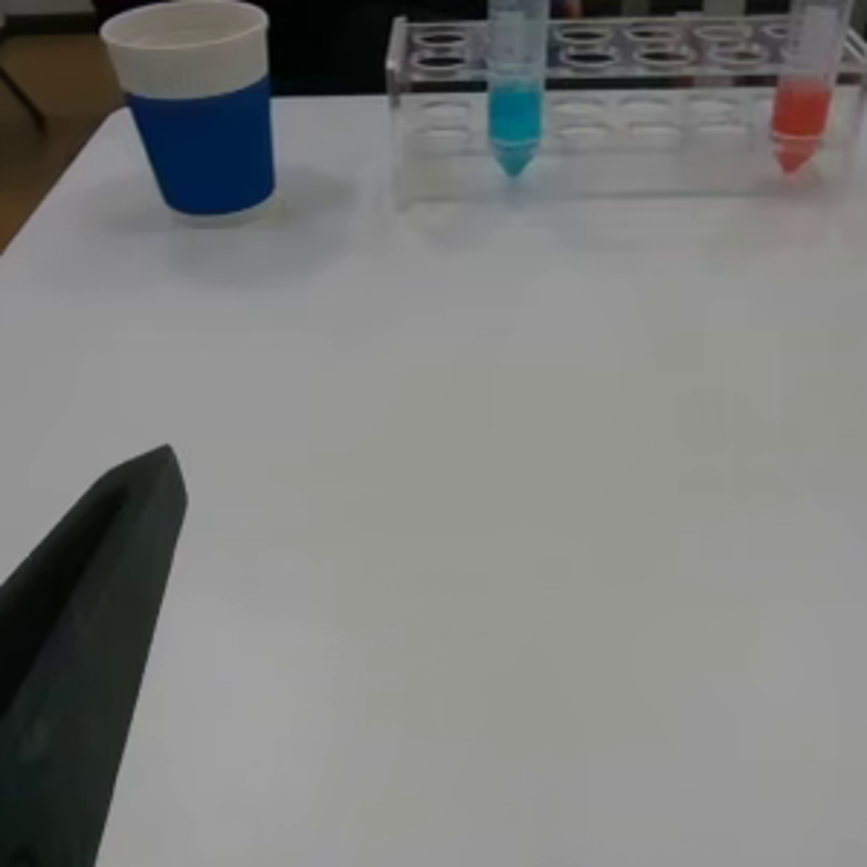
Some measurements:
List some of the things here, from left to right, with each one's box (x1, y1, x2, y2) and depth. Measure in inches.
blue and white paper cup: [101, 0, 275, 217], 16.7 in
tube with blue liquid: [487, 0, 551, 177], 18.3 in
tube with red liquid: [771, 0, 853, 174], 18.9 in

